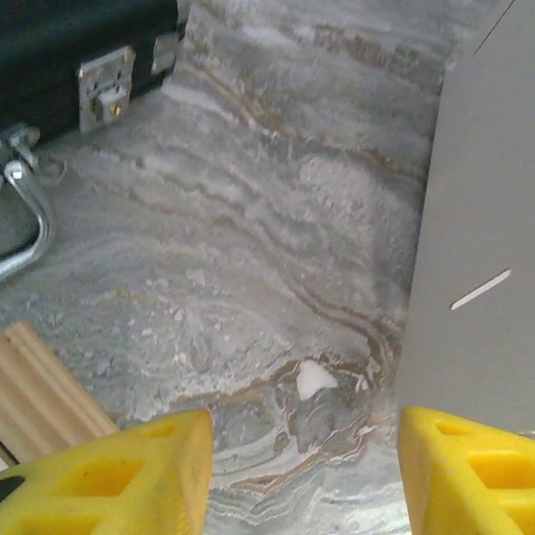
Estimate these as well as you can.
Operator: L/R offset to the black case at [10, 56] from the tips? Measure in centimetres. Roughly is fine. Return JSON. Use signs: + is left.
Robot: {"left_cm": 10}
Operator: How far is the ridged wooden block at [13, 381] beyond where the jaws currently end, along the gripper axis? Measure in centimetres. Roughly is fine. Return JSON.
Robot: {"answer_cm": 5}
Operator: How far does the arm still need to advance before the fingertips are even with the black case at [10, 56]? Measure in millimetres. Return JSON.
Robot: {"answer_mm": 90}
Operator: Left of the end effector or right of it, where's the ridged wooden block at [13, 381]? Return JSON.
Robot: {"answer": "left"}
